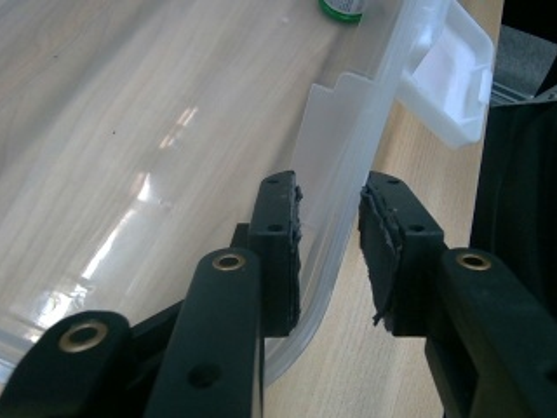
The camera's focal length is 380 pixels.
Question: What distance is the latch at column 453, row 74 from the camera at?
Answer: 164 mm

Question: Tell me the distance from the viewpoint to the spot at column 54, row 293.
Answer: 167 mm

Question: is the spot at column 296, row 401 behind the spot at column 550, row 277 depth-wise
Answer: no

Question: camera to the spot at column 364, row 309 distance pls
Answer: 181 mm

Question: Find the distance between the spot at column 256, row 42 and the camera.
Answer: 253 mm

